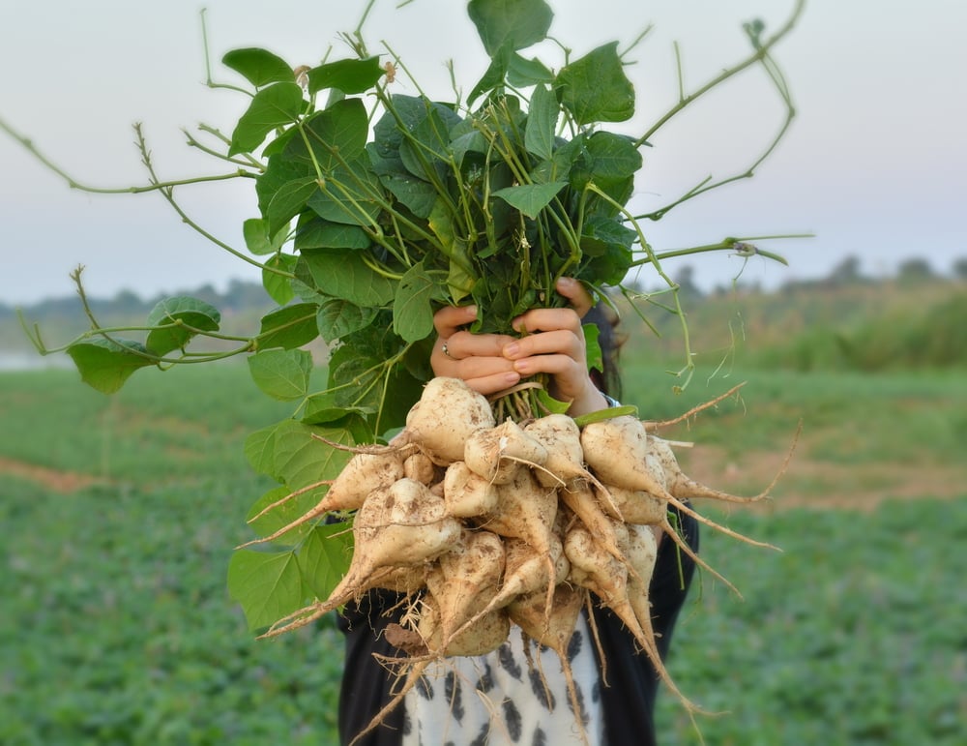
**Tell me the distance from the viewpoint to the green leaf at (298, 453). Use meters. No need to be exact. Leave out the unit.**
1.3

**How long is the white jicama tuber at (386, 543) please (meters)? No need to be exact. Leave out the unit.**
0.2

